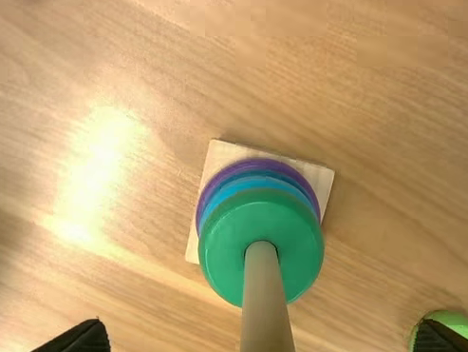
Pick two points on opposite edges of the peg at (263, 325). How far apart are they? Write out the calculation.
Real span ≈ 1.4 cm
Edge pixels: (241, 325), (290, 325)
Span in the image = 290 - 241 = 49 px
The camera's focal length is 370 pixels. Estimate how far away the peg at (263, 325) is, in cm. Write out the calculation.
Distance = focal length · real span / span in the image = 370 · 1.4 / 49 = 10.6 cm
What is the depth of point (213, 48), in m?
0.239
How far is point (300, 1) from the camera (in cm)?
23.4
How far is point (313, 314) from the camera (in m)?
0.281
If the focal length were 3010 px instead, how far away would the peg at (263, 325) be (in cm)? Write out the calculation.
Distance = focal length · real span / span in the image = 3010 · 1.4 / 49 = 86.0 cm
